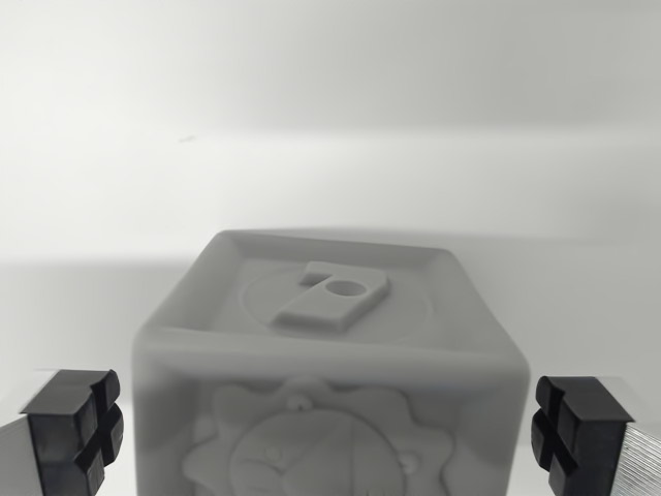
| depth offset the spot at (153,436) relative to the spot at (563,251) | -44 mm |
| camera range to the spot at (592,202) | 115 mm |
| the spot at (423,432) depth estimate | 76 mm |
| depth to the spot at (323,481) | 78 mm |
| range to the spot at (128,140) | 113 mm |
